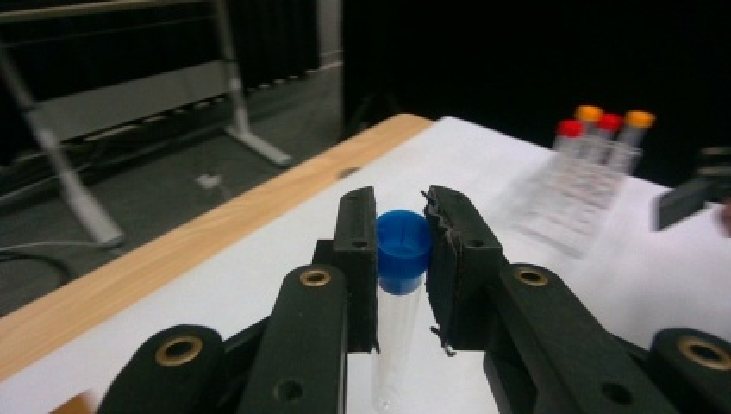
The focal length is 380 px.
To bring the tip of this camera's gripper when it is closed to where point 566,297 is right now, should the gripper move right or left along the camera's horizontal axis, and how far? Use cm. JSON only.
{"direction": "right", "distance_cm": 2.6}

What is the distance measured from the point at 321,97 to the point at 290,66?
349mm

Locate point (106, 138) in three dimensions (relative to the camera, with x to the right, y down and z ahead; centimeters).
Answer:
(-126.5, -33.6, 181.2)

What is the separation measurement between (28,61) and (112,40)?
308mm

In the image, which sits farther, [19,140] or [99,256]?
[19,140]

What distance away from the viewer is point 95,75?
62.69 inches

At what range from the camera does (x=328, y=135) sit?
76.82 inches

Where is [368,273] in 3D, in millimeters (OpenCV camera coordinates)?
(1, 13, 77)

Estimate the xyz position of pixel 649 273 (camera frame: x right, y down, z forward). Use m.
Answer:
(0.304, 0.070, 0.398)

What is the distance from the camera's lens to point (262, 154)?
1.73 metres

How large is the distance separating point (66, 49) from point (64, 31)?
2.52 inches

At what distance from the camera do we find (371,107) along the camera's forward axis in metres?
1.65

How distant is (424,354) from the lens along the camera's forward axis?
31.8 cm

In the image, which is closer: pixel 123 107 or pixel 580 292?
pixel 580 292

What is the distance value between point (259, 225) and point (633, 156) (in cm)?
47.4

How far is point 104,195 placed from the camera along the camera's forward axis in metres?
1.51

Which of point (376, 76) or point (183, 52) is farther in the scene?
point (183, 52)

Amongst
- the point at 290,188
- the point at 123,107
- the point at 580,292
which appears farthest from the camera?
the point at 123,107

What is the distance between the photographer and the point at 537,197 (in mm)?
501

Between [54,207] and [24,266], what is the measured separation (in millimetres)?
316

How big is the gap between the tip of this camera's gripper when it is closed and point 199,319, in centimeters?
29.3

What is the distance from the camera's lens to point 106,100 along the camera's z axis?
1.42m

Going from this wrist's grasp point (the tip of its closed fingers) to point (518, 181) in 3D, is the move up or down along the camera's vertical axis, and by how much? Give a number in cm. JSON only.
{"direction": "up", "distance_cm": 4.4}

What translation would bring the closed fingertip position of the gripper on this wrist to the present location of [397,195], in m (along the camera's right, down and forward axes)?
(0.033, -0.023, 0.386)

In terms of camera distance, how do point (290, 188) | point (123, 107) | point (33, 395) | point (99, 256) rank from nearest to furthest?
1. point (33, 395)
2. point (290, 188)
3. point (99, 256)
4. point (123, 107)

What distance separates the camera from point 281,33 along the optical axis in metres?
2.31

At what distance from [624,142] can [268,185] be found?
469 millimetres
